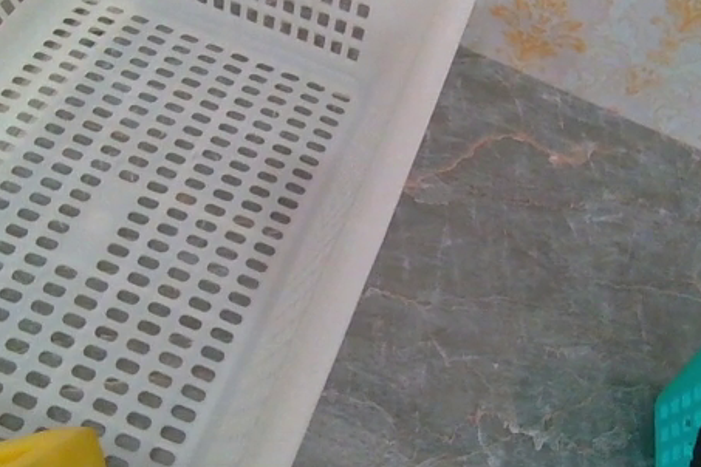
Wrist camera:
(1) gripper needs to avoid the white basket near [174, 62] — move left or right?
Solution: Right
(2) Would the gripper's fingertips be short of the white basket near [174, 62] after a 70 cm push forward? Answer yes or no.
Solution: No
